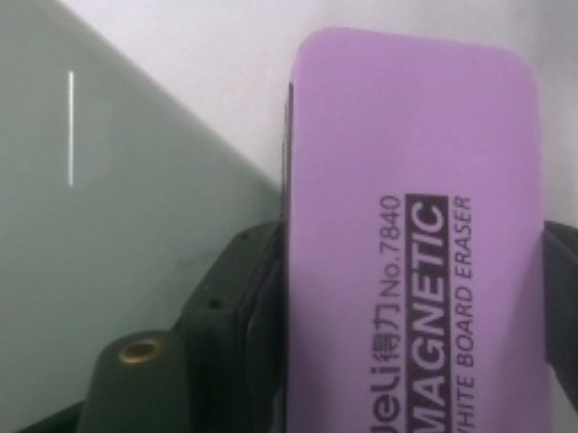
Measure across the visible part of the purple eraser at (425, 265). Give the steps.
Actual span ≈ 4.3 cm
Opposite edges: (290, 265), (540, 265)
Apparent span = 540 - 290 = 250 px
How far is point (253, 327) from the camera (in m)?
0.070
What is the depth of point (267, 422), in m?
0.076
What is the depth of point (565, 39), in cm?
19.7
